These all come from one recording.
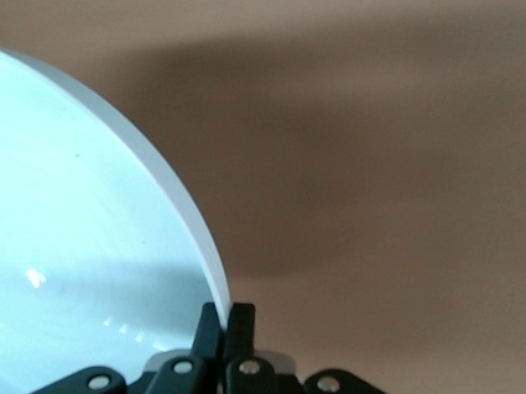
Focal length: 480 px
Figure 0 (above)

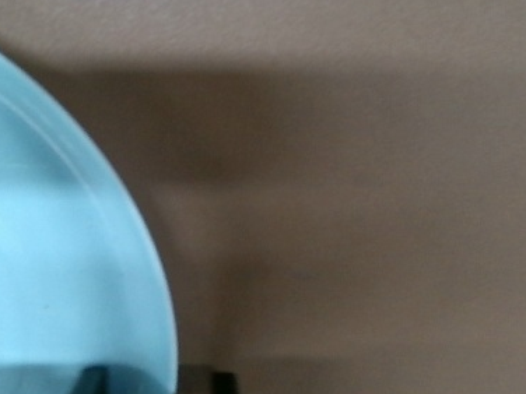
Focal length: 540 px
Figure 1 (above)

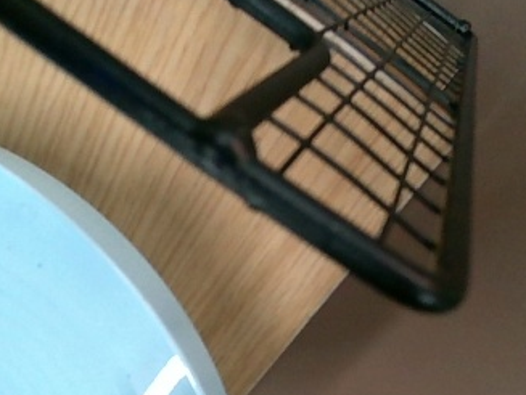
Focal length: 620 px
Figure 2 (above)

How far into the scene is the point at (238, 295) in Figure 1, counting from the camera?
15.4 cm
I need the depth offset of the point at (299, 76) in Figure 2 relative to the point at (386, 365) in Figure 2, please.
-25.9 cm
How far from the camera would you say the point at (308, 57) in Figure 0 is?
32.6 cm
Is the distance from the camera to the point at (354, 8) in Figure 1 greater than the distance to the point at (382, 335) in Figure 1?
No
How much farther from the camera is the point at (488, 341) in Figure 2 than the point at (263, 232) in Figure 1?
19.2 cm
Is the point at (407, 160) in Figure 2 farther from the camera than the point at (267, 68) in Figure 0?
No
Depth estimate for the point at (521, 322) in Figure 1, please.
17.1 cm
